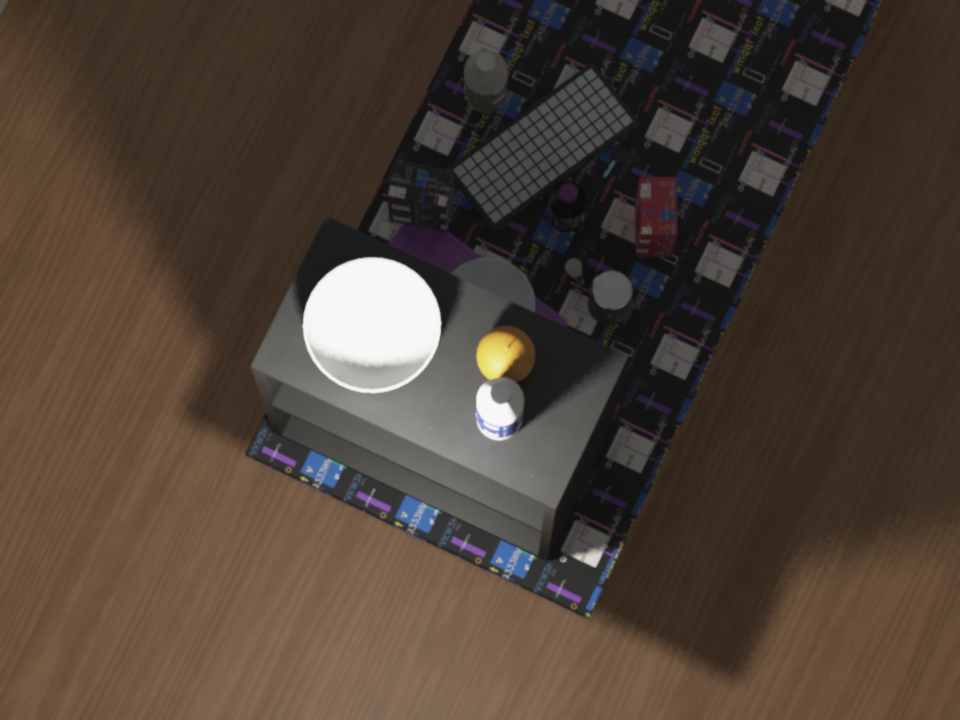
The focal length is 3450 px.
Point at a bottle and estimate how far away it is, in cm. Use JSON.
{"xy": [500, 408], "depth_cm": 478.9}
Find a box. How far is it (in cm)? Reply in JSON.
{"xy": [420, 196], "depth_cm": 542.5}
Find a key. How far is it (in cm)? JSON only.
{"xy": [616, 157], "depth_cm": 561.7}
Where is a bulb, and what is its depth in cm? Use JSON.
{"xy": [575, 270], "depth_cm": 555.9}
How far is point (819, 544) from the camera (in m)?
6.297
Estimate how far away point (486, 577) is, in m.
6.283
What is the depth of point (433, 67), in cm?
646.3
